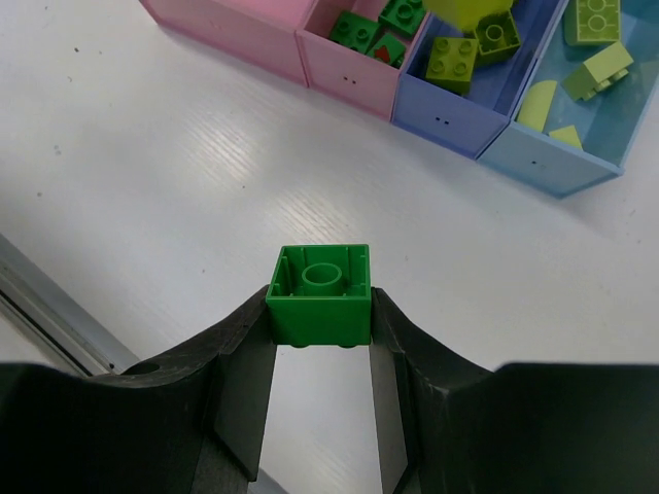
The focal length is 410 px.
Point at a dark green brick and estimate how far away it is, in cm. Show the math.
Pixel: (320, 291)
Edge pixels: (318, 245), (318, 344)
Size in the image = 344 - 245 = 99 px
Real size ≈ 3.5 cm
Distance from the camera = focal length · real size / size in the image = 410 · 3.5 / 99 = 14.5 cm
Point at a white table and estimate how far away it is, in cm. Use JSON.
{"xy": [155, 185], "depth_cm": 33.2}
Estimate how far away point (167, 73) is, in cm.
34.3
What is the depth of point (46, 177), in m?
0.338
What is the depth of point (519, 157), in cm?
28.4
